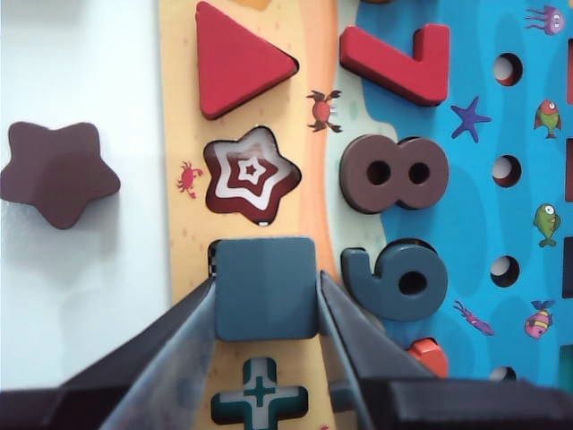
sensor-to-pixel [141, 230] distance ... 14.1 centimeters.
camera-nearest of pixel [437, 15] and the cube at [266, 288] ... The cube at [266, 288].
camera depth of pixel [14, 359] ... 13.3 centimeters.
the star cut-out at [252, 173] distance from lens ... 14.7 centimeters.
pixel [279, 139] to pixel [155, 387] depth separation ... 6.4 centimeters.
pixel [316, 342] camera depth ... 15.2 centimeters.
pixel [209, 390] z-depth ... 14.9 centimeters.
